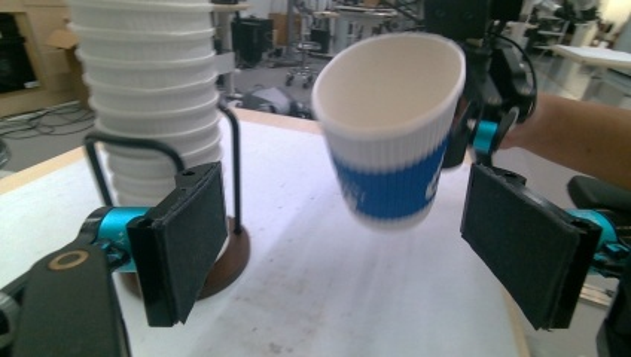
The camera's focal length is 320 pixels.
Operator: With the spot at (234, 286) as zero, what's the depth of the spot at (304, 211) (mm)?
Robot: Around 97 millimetres deeper.
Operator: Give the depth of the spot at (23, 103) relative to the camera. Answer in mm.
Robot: The camera is 2131 millimetres from the spot at (23, 103).
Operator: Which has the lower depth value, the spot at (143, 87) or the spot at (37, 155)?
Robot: Should be the spot at (143, 87).
